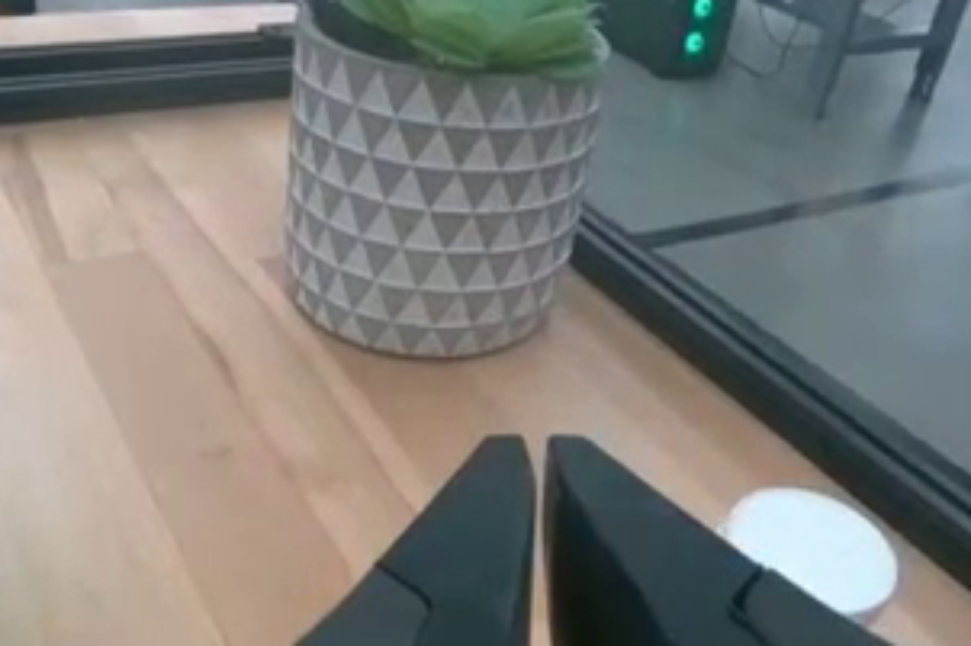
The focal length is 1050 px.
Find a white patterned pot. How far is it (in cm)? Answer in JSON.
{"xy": [432, 152], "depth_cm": 39.8}
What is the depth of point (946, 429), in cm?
210.3
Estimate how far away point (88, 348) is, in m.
0.43
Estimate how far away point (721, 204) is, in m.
2.84
